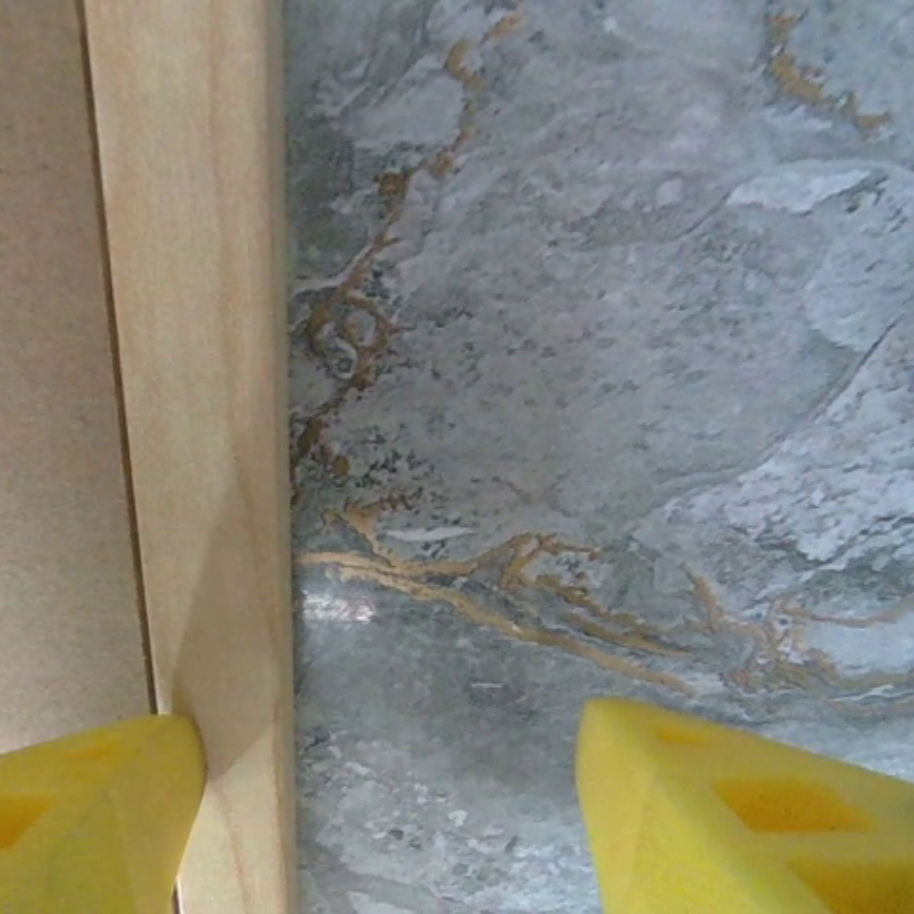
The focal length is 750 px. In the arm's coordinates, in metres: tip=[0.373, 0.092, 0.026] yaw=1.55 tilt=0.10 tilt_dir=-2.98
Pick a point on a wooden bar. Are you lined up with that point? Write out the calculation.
Wooden bar: at (185, 75)
Where the gripper would land: (380, 675)
Offset right in the picture ≈ -0.017 m
Offset up in the picture ≈ 0.076 m
Picture right, in the arm's axes = (cos(yaw), sin(yaw)) = (cos(1.55), sin(1.55)) = (0.021, 1.000)
Picture up, in the arm's axes = (-sin(yaw), cos(yaw)) = (-1.000, 0.021)
Move = offset right * picture right + offset up * picture up = -0.017 * (0.021, 1.000) + 0.076 * (-1.000, 0.021) = (-0.076, -0.015) m
Goal = tip + move = (0.373, 0.092) + (-0.076, -0.015) = (0.297, 0.077) m
Distance to move = sqrt((-0.076)^2 + (-0.015)^2) = 0.077 m
Lined up (within 0.02 m)? 0.077 >= 0.02, so no
